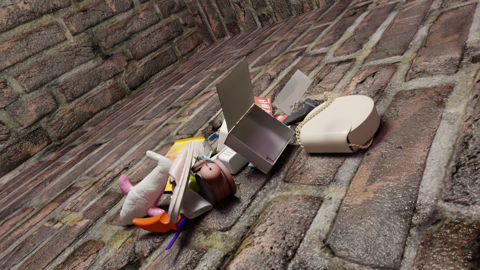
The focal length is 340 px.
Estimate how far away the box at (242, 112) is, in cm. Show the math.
Opposite edges: (220, 82), (274, 165)
Physical size across the view: about 29.1 cm
Size in pixels = sqrt((274 - 220)^2 + (165 - 82)^2) = 99 px
Distance = focal length * physical size / size in pixels = 340 * 29.1 / 99 = 99.9 cm
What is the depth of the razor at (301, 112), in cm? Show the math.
Opposite edges: (287, 125), (315, 99)
Physical size across the view: about 12.8 cm
Size in pixels = sqrt((315 - 287)^2 + (125 - 99)^2) = 38 px
Distance = focal length * physical size / size in pixels = 340 * 12.8 / 38 = 114.5 cm
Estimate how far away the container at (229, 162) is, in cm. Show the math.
Opposite edges: (222, 149), (241, 169)
Physical size across the view: about 8.8 cm
Size in pixels = sqrt((241 - 222)^2 + (169 - 149)^2) = 28 px
Distance = focal length * physical size / size in pixels = 340 * 8.8 / 28 = 106.9 cm
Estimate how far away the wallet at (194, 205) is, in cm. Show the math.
Opposite edges: (187, 189), (211, 209)
Physical size across the view: about 9.1 cm
Size in pixels = sqrt((211 - 187)^2 + (209 - 189)^2) = 31 px
Distance = focal length * physical size / size in pixels = 340 * 9.1 / 31 = 99.8 cm
